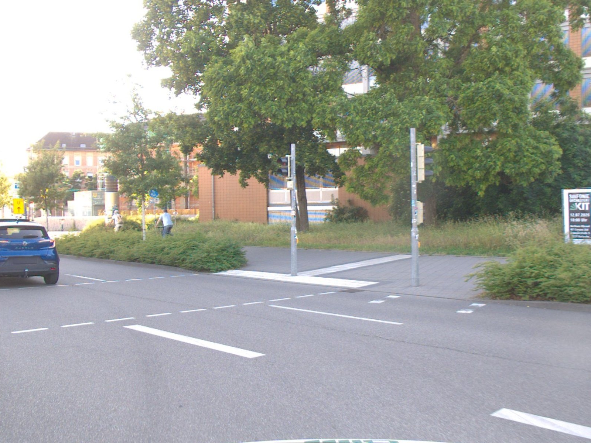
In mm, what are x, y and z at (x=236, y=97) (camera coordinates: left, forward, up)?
(2187, 22110, 4368)

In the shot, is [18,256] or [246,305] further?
[18,256]

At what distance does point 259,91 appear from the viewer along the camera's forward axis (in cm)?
2177

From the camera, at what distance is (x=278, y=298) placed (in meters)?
12.2

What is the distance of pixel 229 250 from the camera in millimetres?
19323

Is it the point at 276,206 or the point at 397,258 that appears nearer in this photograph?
the point at 397,258

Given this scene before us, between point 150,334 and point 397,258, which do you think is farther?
point 397,258

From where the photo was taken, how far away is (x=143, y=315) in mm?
10142

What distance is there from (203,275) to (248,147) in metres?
9.31

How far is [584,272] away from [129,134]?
1636cm

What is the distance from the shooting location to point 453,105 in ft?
86.0

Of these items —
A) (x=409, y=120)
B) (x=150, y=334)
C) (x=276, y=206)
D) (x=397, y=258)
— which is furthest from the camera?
(x=276, y=206)

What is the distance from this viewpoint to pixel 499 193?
29.9m

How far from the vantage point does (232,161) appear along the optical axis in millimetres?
29858

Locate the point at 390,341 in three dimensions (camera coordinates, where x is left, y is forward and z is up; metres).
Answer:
(-1.24, 7.74, -1.49)

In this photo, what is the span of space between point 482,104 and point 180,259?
11.9 meters

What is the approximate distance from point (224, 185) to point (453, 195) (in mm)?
17955

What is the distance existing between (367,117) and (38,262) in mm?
12650

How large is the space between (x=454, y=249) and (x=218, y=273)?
26.3ft

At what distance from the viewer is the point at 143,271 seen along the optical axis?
19.4m

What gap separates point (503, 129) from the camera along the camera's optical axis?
70.3 ft

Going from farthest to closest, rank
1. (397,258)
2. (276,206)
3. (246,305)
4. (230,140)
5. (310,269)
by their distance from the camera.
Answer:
(276,206), (230,140), (397,258), (310,269), (246,305)

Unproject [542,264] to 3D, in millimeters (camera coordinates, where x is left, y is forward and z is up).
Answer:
(-4605, 10934, -756)
